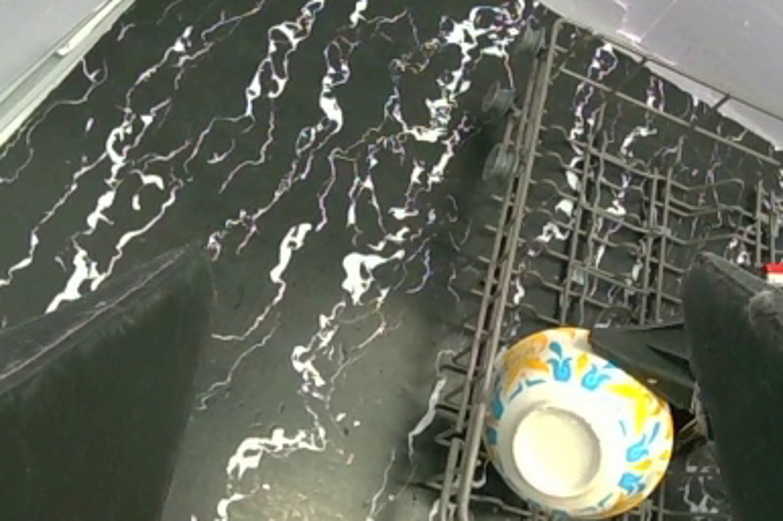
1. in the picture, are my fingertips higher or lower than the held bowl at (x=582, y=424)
Higher.
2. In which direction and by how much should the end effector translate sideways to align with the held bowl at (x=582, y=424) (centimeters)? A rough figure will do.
Right 8 centimeters.
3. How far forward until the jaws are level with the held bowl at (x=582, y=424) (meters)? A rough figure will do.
0.10 meters.
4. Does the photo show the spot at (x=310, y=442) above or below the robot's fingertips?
Below.
